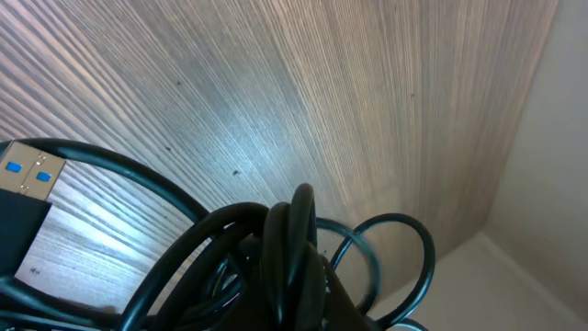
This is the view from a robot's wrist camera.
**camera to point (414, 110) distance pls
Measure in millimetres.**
Approx. 407 millimetres

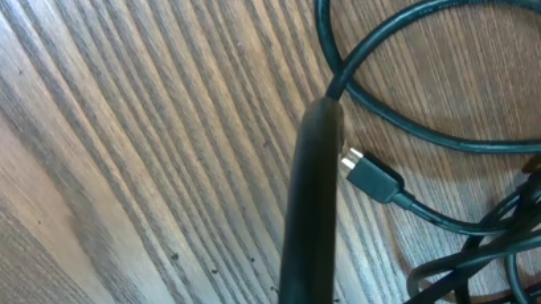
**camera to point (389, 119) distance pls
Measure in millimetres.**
Approx. 173 millimetres

